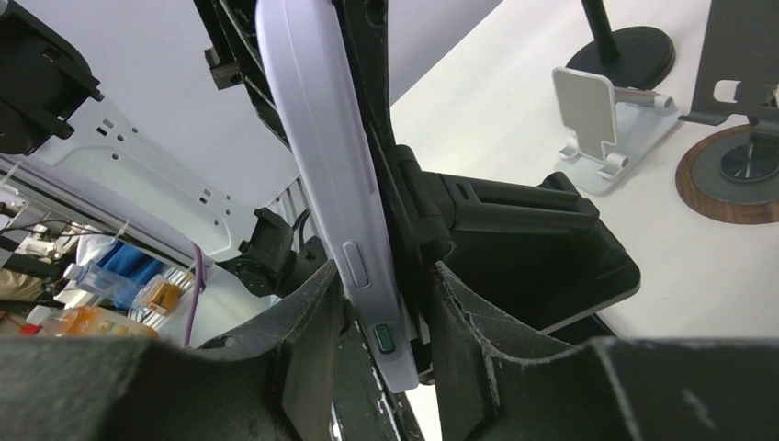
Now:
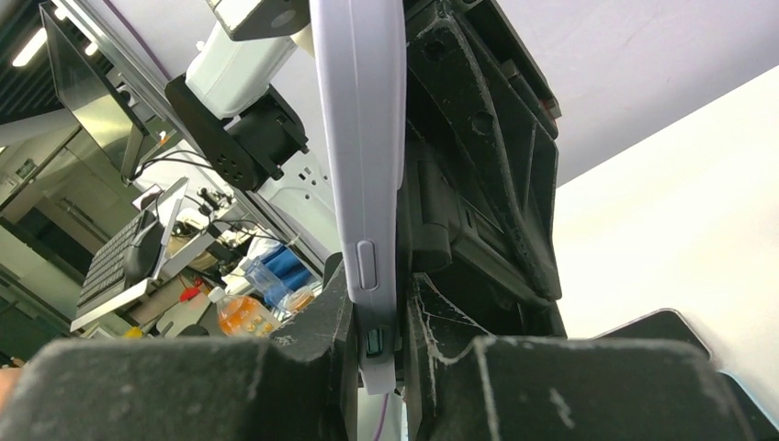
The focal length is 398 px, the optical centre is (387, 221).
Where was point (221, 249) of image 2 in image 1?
[37, 264]
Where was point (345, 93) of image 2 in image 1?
moved
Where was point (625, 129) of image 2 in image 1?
[429, 47]
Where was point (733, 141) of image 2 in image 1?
[508, 43]
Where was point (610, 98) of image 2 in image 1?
[410, 19]
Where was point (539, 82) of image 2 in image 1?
moved
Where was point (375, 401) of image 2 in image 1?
hidden
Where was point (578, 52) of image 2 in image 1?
out of view
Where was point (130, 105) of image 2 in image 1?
out of view
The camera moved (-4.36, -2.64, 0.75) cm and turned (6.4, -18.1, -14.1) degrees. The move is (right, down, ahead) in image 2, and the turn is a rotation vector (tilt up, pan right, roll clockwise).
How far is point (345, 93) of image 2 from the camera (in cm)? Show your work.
In image 1: it moved, so can't triangulate
Depth by eye: about 6.8 cm
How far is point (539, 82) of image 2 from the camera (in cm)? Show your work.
In image 1: it moved, so can't triangulate
Depth by eye: about 18.4 cm
